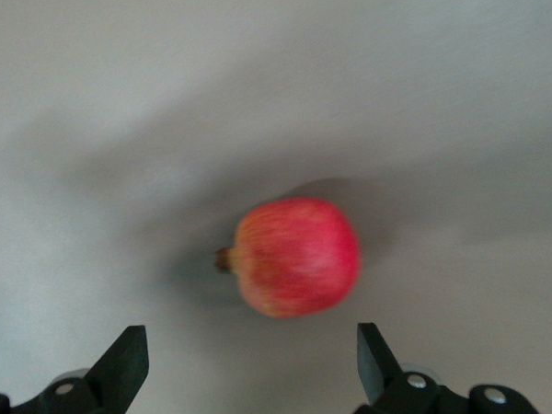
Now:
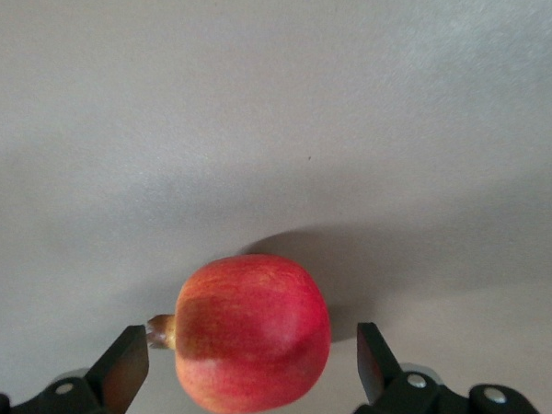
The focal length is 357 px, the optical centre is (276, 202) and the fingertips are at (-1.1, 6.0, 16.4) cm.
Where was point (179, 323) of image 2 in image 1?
[239, 250]
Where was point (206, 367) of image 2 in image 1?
[262, 280]
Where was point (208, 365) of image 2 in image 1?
[264, 278]
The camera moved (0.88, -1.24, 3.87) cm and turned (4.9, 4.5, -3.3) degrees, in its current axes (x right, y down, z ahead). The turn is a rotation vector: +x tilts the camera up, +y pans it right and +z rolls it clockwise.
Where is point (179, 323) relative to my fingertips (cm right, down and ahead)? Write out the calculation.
Match in image 1: (239, 250)
Lens distortion: small
Corrected for the turn = (239, 250) rotated by (-4.9, -4.5, 3.3) degrees = (206, 279)
Shift in y = 279 - 323 = -44 px
Pixels from centre = 279 - 202 = 77 px
Depth = (focal length × move down - pixels from centre × move ahead) / shift = (357 × (-1.24) - 77 × 3.87) / (-44) = (-442.68 - 297.99) / (-44) = -740.67 / (-44) = 16.8 cm
Right of the camera = (x - centre x) × depth / focal length = (179 - 276) × 16.8 / 357 = -4.6 cm
Down from the camera = (y - centre y) × depth / focal length = (323 - 202) × 16.8 / 357 = 5.7 cm
From the fingertips = (right, down, depth) - fingertips = (-4.6, 5.7, 16.8) - (-1.1, 6.0, 16.4) = (-3.5, -0.3, 0.4) cm
Would the fingertips close on that exact spot? maybe
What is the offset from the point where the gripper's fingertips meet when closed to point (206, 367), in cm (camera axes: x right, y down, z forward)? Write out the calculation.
Match in image 1: (262, 280)
Lens distortion: small
Corrected for the turn = (262, 280) rotated by (-4.9, -4.5, 3.3) degrees = (228, 312)
Shift in y = 312 - 367 = -55 px
Pixels from centre = 312 - 202 = 110 px
Depth = (focal length × move down - pixels from centre × move ahead) / shift = (357 × (-1.24) - 110 × 3.87) / (-55) = (-442.68 - 425.7) / (-55) = -868.38 / (-55) = 15.8 cm
Right of the camera = (x - centre x) × depth / focal length = (206 - 276) × 15.8 / 357 = -3.1 cm
Down from the camera = (y - centre y) × depth / focal length = (367 - 202) × 15.8 / 357 = 7.3 cm
From the fingertips = (right, down, depth) - fingertips = (-3.1, 7.3, 15.8) - (-1.1, 6.0, 16.4) = (-2.0, 1.3, -0.6) cm
Would the fingertips close on that exact spot? maybe
